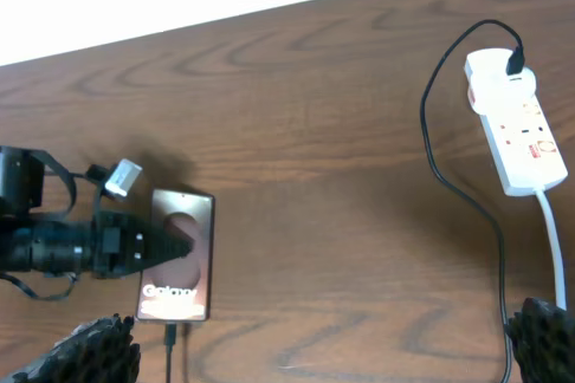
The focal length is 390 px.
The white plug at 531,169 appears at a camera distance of 420 millimetres.
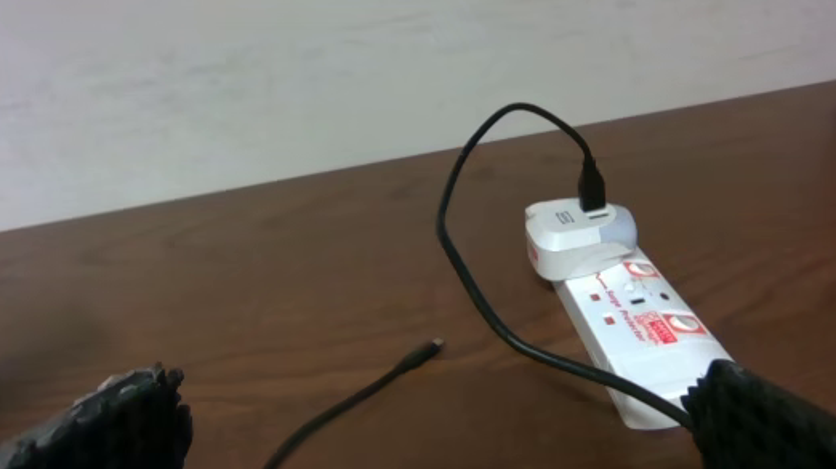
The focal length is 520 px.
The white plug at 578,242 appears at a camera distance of 330 millimetres.
